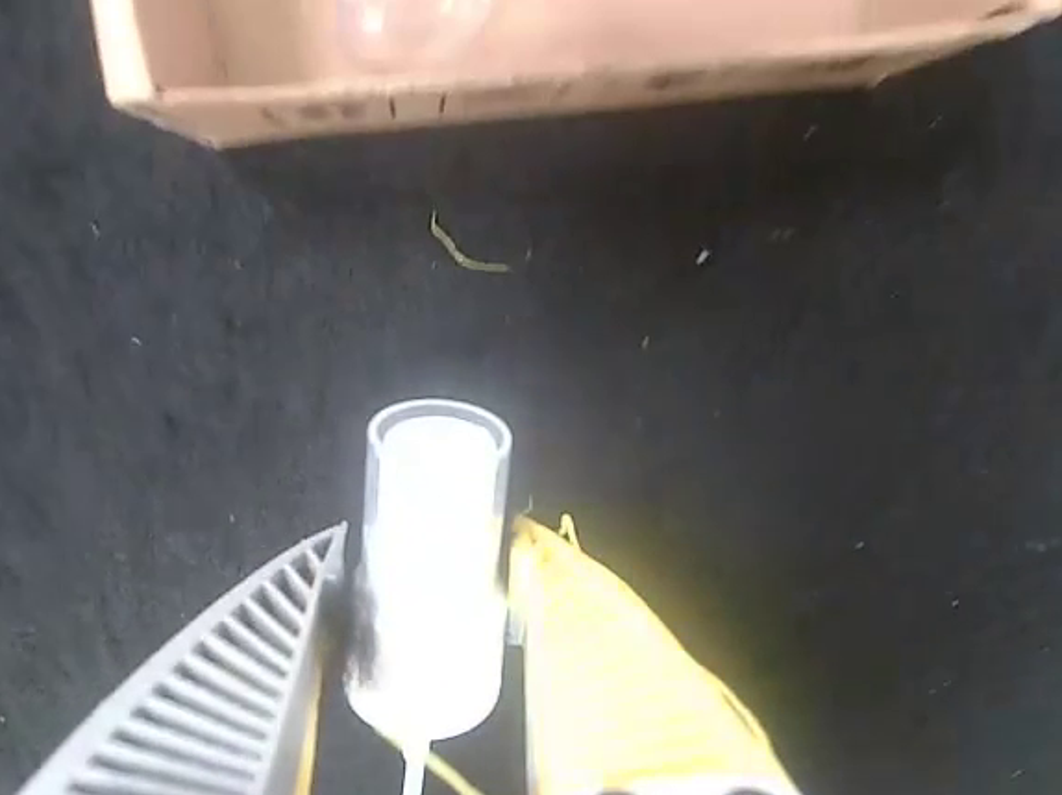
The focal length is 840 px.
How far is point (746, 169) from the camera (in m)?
0.20
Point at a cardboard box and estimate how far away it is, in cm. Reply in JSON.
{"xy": [504, 84], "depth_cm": 16.3}
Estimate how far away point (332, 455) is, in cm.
21.1
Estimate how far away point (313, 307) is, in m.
0.20
